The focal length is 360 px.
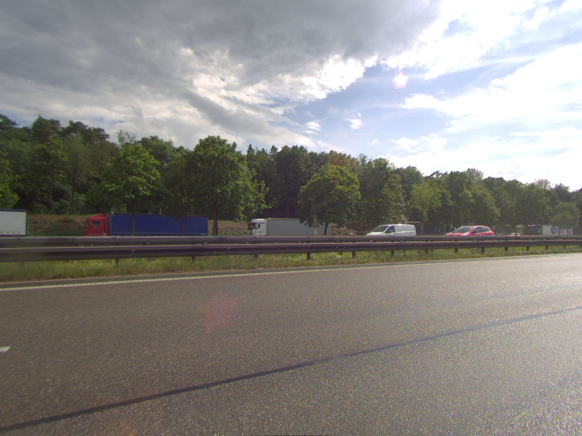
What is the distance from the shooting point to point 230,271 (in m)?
10.4

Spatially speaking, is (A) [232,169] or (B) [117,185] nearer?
(B) [117,185]

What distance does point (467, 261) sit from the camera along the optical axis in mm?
13024

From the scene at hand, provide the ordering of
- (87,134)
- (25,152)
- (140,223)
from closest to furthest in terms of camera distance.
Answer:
(140,223) < (25,152) < (87,134)

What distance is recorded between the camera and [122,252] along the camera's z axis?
935 cm

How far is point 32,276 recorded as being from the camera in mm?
8155

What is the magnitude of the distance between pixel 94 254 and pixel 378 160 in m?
49.3

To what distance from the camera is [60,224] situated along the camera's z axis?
57.3 metres

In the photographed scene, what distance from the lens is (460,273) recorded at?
10.3m

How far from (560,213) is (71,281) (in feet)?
301

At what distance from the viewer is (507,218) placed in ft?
255

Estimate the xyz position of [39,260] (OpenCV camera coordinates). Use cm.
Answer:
(-586, 96, 847)

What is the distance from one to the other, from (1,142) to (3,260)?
6410 centimetres

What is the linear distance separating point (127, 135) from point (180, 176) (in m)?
36.5

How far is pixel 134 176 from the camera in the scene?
3282 centimetres

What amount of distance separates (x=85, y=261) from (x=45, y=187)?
228 feet

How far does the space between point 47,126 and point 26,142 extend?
607 inches

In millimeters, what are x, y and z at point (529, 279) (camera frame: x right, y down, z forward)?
(6339, 1566, 9374)

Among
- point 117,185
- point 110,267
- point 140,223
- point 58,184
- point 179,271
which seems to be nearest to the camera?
point 110,267

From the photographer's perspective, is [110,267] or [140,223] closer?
[110,267]

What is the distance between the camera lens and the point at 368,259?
13.0 m

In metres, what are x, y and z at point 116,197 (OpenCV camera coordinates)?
(-17.40, -2.02, 36.20)

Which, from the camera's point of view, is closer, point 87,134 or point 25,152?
point 25,152
